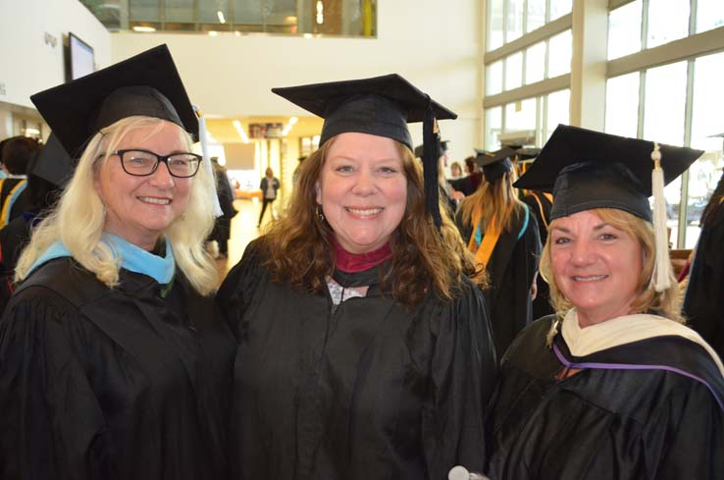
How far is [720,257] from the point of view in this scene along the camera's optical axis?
308 cm

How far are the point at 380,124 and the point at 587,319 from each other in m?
0.89

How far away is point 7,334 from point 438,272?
1.23 m

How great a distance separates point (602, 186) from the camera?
68.6 inches

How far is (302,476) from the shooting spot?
1.77 meters

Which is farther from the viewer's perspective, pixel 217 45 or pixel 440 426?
pixel 217 45

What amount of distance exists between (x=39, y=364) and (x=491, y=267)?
3.74 meters

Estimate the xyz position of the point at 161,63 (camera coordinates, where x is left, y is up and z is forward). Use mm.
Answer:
(658, 580, 1906)

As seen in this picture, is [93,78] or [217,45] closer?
[93,78]

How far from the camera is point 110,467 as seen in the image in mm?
1573

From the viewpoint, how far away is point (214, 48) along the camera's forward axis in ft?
49.8

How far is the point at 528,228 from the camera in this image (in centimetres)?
471

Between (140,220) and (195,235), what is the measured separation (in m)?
0.37

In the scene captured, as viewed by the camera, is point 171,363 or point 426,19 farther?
point 426,19

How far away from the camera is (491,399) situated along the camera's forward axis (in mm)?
1867

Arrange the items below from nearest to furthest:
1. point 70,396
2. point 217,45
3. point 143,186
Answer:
1. point 70,396
2. point 143,186
3. point 217,45

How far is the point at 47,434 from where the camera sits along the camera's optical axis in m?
1.49

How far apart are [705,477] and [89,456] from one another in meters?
1.53

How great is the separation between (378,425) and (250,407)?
1.42 feet

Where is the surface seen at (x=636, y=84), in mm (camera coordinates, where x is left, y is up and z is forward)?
(-4714, 2665, 9984)

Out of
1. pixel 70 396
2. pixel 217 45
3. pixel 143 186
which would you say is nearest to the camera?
pixel 70 396

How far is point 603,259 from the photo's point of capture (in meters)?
1.65

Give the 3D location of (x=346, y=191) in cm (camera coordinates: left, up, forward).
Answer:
(5, 15, 183)
